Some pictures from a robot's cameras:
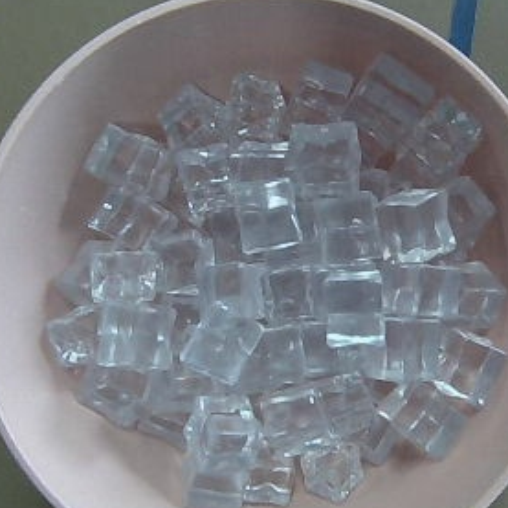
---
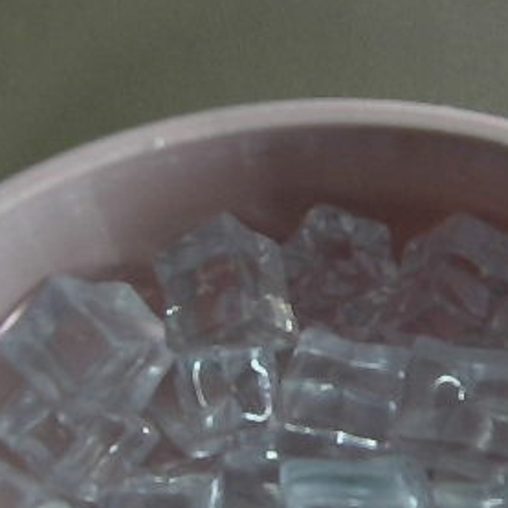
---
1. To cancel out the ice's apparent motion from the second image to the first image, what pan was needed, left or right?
right
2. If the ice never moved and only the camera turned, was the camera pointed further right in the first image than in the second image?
no
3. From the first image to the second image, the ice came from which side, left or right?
right
